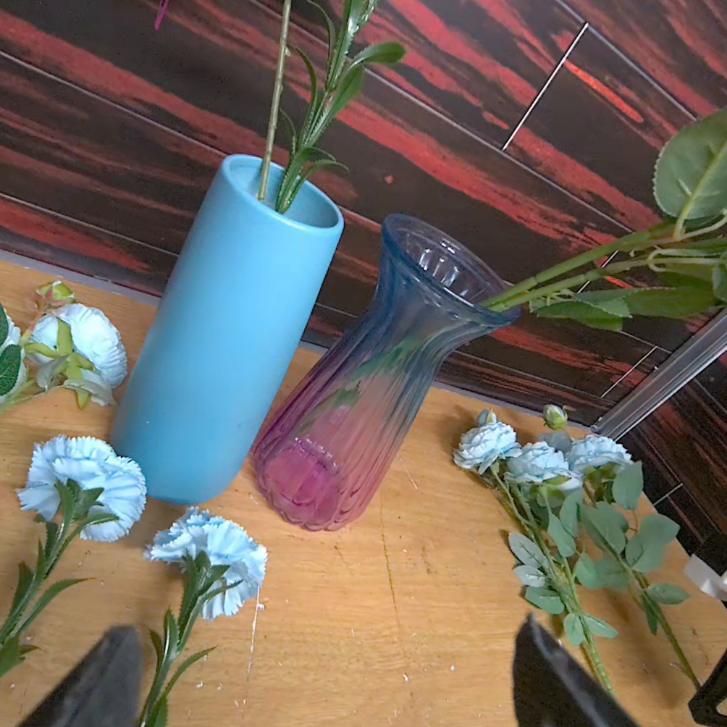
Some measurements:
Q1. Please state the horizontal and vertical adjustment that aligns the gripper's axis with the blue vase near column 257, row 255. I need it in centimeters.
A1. left: 2.9 and up: 2.7

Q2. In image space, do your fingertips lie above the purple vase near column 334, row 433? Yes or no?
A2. No.

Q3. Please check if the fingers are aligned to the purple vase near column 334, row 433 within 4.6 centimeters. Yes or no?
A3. No.

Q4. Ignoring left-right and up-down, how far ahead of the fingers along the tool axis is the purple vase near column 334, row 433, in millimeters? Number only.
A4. 222

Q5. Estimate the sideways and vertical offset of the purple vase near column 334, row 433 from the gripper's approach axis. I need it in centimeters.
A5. right: 1.4 and down: 10.1

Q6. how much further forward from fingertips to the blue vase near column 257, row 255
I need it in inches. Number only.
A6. 7.1

